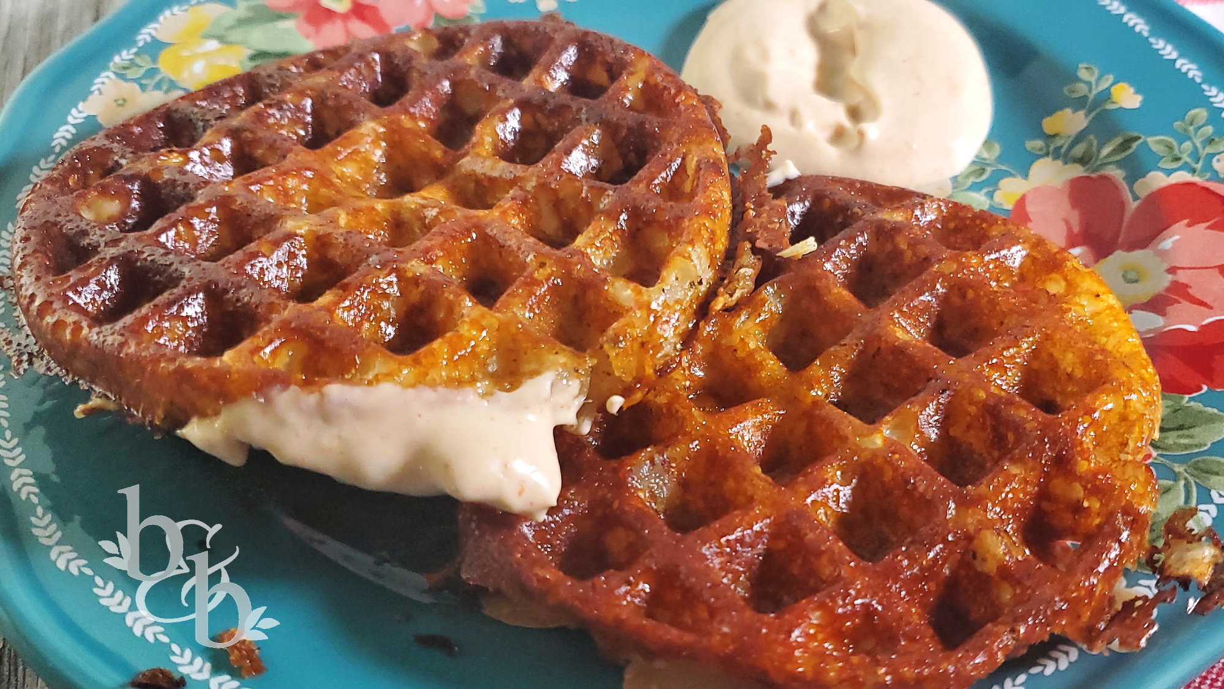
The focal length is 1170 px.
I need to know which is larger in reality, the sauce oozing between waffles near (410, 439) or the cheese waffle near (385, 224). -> the cheese waffle
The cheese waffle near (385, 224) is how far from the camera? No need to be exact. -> 17 cm
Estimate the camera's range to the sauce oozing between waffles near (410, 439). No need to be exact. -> 15 cm
